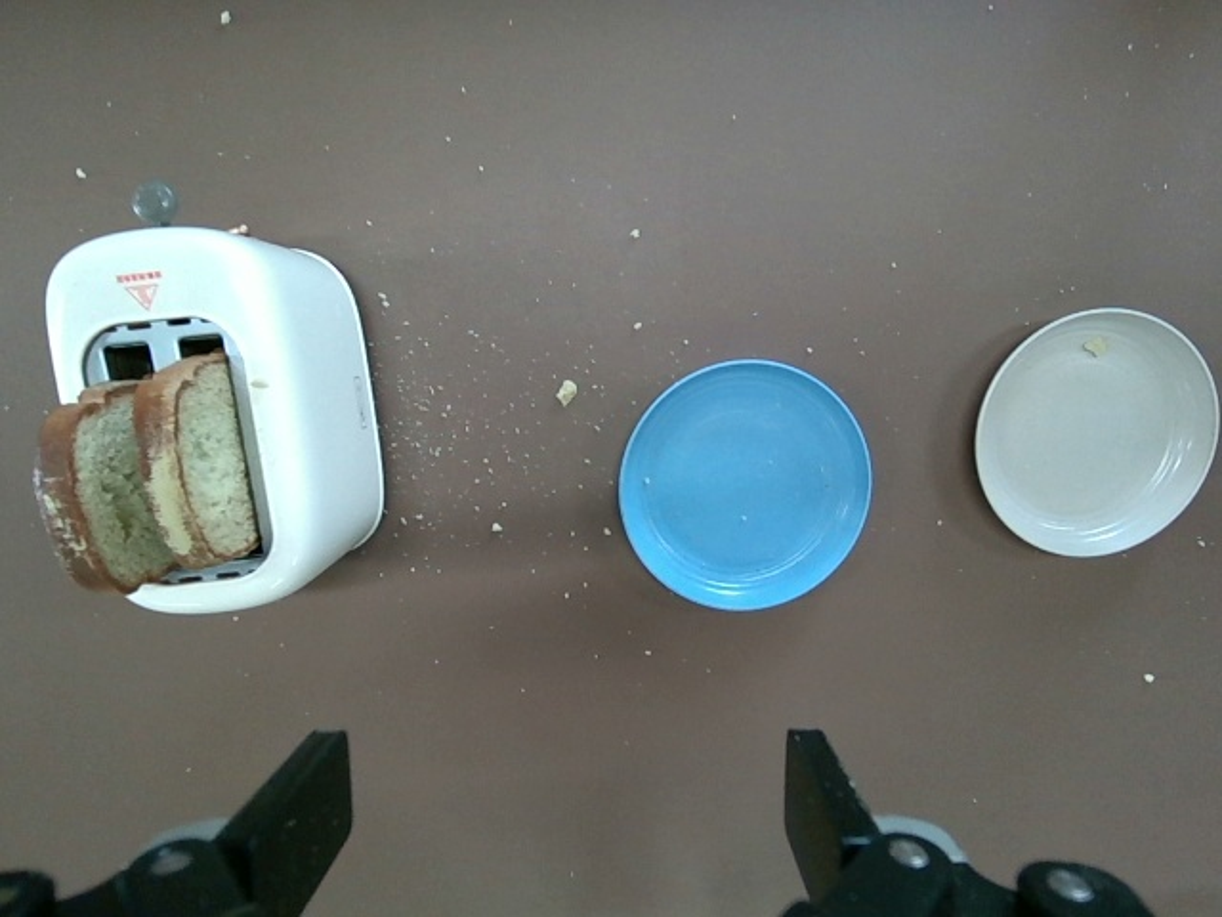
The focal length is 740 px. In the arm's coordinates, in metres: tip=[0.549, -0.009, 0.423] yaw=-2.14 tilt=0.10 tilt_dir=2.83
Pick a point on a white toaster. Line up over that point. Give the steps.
White toaster: at (142, 300)
Spot straight below the gripper: (589, 444)
Error right in the picture ≈ -0.241 m
Error up in the picture ≈ 0.112 m
Picture right, in the arm's axes = (cos(yaw), sin(yaw)) = (cos(-2.14), sin(-2.14)) = (-0.539, -0.842)
Picture up, in the arm's axes = (-sin(yaw), cos(yaw)) = (0.842, -0.539)
Move = error right × picture right + error up × picture up = -0.241 × (-0.539, -0.842) + 0.112 × (0.842, -0.539) = (0.224, 0.143) m
Target = tip + move = (0.549, -0.009) + (0.224, 0.143) = (0.773, 0.134) m
Length of the move = √(0.224² + 0.143²) = 0.266 m
Lined up before moving (within 0.02 m)? 0.266 ≥ 0.02, so no
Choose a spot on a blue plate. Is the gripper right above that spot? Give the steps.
Blue plate: at (745, 472)
Spot straight below the gripper: (589, 444)
Error right in the picture ≈ 0.124 m
Error up in the picture ≈ -0.024 m
Picture right, in the arm's axes = (cos(yaw), sin(yaw)) = (cos(-2.14), sin(-2.14)) = (-0.539, -0.842)
Picture up, in the arm's axes = (-sin(yaw), cos(yaw)) = (0.842, -0.539)
Move = error right × picture right + error up × picture up = 0.124 × (-0.539, -0.842) + (-0.024) × (0.842, -0.539) = (-0.087, -0.091) m
Target = tip + move = (0.549, -0.009) + (-0.087, -0.091) = (0.462, -0.100) m
Length of the move = √((-0.087)² + (-0.091)²) = 0.126 m
Lined up (within 0.02 m)? 0.126 ≥ 0.02, so no
